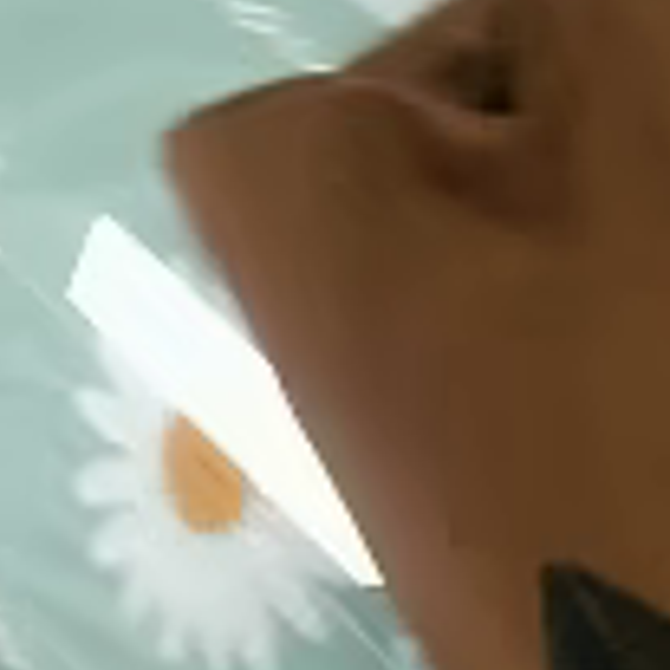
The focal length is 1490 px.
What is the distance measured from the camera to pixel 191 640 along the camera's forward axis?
44.8cm

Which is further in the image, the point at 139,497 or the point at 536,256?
the point at 139,497

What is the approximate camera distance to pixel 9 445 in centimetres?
50.1

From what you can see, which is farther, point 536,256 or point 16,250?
point 16,250

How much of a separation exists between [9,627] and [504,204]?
27.3 cm

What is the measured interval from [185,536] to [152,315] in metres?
0.067

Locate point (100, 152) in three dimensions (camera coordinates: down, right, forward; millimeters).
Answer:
(-55, -71, 446)

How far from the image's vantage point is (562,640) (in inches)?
7.33

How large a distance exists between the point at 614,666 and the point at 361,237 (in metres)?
0.174

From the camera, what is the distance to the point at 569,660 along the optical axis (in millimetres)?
184

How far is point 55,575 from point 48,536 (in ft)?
0.044

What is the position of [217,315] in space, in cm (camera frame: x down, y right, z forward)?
(-0.6, -3.3, 41.9)

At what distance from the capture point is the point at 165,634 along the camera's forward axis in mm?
457

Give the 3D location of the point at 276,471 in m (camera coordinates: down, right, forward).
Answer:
(0.038, -0.016, 0.412)

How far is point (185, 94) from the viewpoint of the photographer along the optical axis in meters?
0.416

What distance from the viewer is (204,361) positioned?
0.426 metres

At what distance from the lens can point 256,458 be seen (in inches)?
16.42

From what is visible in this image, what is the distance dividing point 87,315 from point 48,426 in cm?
4.5

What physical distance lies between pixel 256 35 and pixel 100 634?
0.204m

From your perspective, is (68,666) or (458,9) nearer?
(458,9)

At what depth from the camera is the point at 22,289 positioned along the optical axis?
1.589 ft
